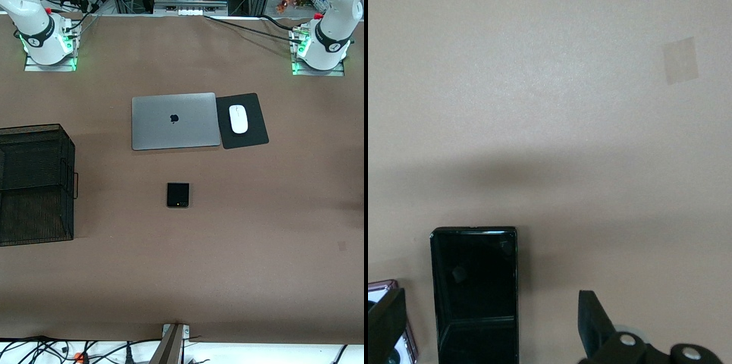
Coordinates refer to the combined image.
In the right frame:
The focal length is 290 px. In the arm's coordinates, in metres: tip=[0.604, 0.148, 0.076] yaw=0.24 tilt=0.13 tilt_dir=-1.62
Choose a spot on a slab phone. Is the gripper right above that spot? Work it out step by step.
Slab phone: pixel (475, 291)
Spot straight below the gripper: (502, 243)
Offset right in the image ~ -0.024 m
Offset up in the image ~ -0.043 m
Image right, in the arm's axes = (cos(yaw), sin(yaw)) = (cos(0.24), sin(0.24)) = (0.971, 0.238)
Image up, in the arm's axes = (-sin(yaw), cos(yaw)) = (-0.238, 0.971)
Move = offset right * image right + offset up * image up = -0.024 * (0.971, 0.238) + (-0.043) * (-0.238, 0.971) = (-0.013, -0.047) m
Target = tip + move = (0.604, 0.148) + (-0.013, -0.047) = (0.591, 0.101) m
Length of the move = sqrt((-0.013)**2 + (-0.047)**2) = 0.049 m
Lined up (within 0.02 m)? 0.049 >= 0.02, so no
